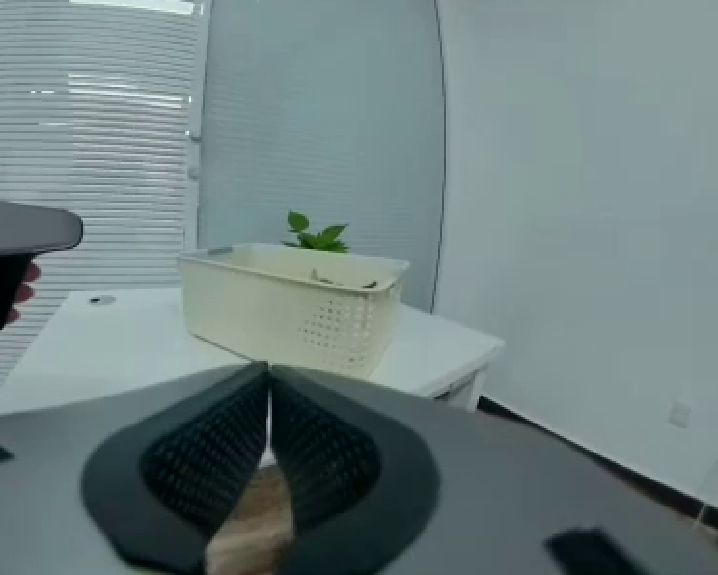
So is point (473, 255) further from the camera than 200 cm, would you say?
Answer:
No
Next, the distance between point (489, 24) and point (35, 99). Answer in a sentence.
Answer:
It's about 180.0 cm.
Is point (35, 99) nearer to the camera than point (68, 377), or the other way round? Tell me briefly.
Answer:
point (68, 377)
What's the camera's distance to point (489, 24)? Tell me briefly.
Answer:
Somewhere near 103.4 cm.
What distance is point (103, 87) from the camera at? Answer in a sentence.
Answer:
I'd say 43.7 cm.
